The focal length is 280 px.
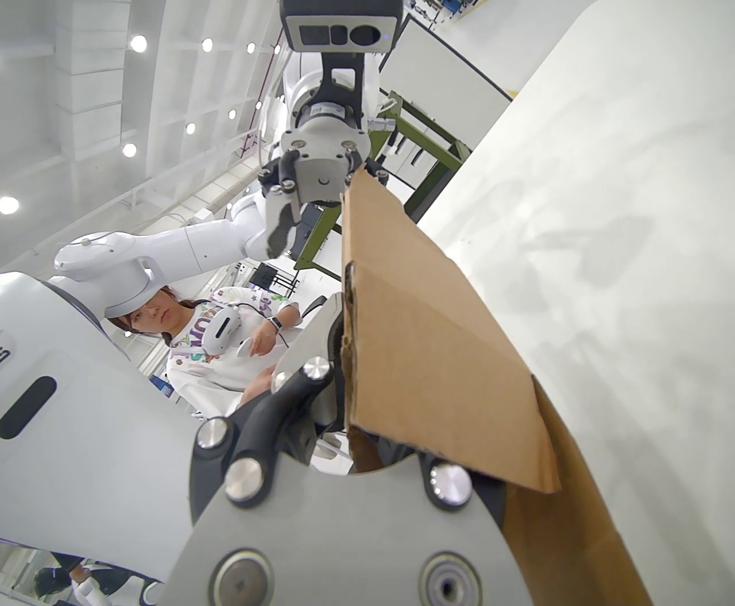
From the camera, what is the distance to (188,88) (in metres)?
4.252

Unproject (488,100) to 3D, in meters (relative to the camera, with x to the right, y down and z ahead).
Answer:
(0.510, -0.755, 1.068)

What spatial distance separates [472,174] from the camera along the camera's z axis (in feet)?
1.533

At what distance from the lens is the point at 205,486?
5.6cm

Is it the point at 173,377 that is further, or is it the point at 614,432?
the point at 173,377

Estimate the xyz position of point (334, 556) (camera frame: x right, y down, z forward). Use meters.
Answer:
(-0.005, 0.049, 0.046)

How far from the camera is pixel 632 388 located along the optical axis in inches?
6.03

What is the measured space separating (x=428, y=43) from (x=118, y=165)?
16.834 feet

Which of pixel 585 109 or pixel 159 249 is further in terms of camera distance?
pixel 159 249

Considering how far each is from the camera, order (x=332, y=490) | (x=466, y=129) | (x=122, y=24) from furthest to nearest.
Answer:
(x=122, y=24), (x=466, y=129), (x=332, y=490)

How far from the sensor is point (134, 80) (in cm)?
356.3

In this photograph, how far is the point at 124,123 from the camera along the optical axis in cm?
389.8

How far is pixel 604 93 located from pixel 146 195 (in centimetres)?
631.3

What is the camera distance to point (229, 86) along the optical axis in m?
4.997

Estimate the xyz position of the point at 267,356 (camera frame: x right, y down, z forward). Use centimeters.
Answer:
(-31.5, 22.6, 88.9)

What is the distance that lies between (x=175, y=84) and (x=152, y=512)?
570.5 cm

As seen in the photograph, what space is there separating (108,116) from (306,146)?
213.26 inches

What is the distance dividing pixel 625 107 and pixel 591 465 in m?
0.312

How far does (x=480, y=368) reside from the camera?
3.38 inches

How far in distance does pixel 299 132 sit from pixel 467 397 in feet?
0.728

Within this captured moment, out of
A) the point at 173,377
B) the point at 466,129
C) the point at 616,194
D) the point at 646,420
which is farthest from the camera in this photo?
the point at 466,129

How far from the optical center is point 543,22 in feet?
4.699
